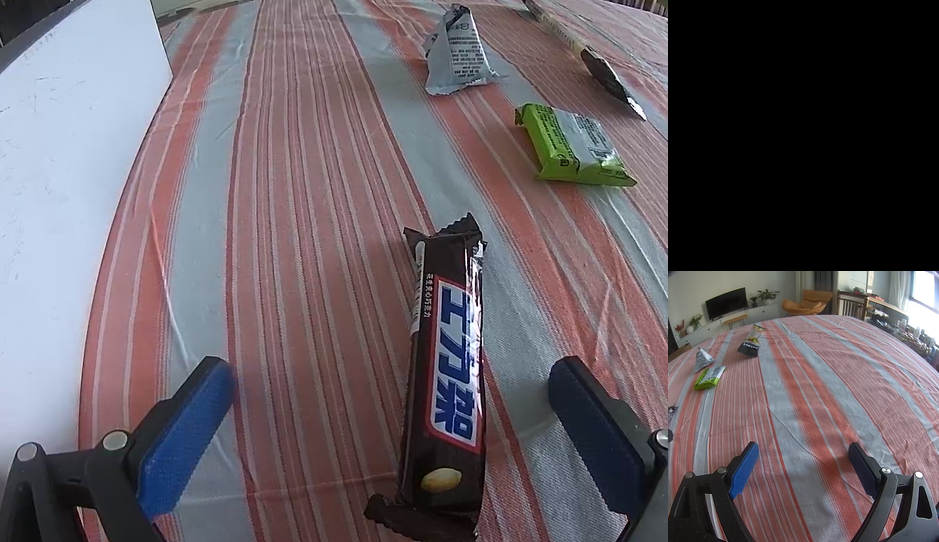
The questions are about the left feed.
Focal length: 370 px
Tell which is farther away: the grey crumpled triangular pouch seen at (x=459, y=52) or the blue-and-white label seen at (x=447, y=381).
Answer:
grey crumpled triangular pouch
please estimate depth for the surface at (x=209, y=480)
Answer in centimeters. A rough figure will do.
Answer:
10
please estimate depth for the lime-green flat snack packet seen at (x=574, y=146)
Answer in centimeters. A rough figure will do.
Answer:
15
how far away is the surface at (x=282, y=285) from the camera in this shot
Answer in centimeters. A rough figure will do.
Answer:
14
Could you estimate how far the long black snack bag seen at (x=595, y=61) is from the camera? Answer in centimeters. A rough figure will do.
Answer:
19
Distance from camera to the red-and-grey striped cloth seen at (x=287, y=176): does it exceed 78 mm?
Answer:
Yes
